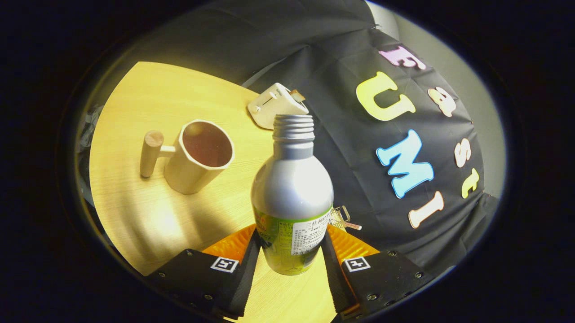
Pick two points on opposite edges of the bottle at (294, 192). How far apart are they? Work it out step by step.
True size ~ 5.6 cm
Edge pixels: (252, 201), (332, 186)
Size in pixels = sqrt((332 - 252)**2 + (201 - 186)**2) = 81 px
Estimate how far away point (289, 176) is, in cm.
8.7
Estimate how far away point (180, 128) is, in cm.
26.7
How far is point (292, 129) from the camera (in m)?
0.09
